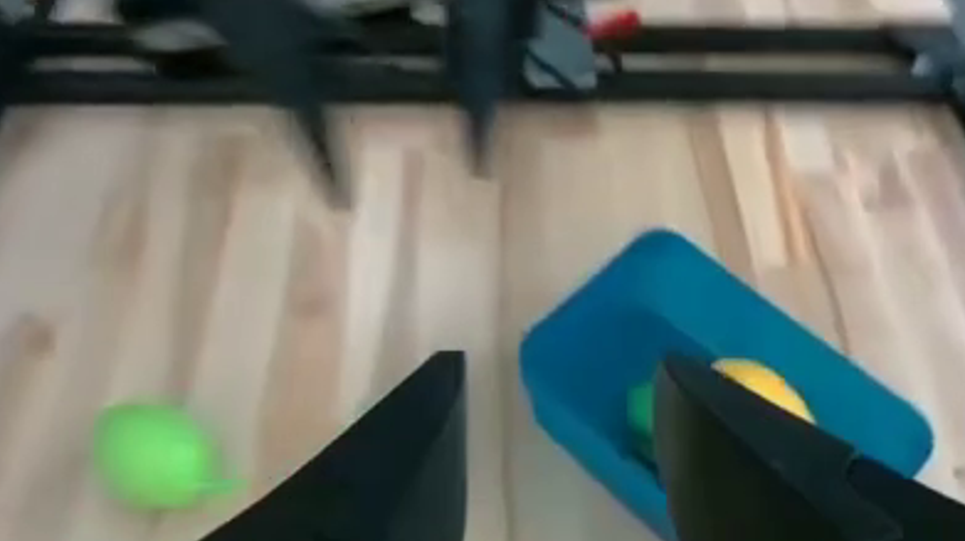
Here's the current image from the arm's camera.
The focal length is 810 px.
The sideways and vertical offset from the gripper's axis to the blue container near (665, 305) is 8.7 cm to the right and 14.9 cm down.
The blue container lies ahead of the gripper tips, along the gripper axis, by 35.6 cm.
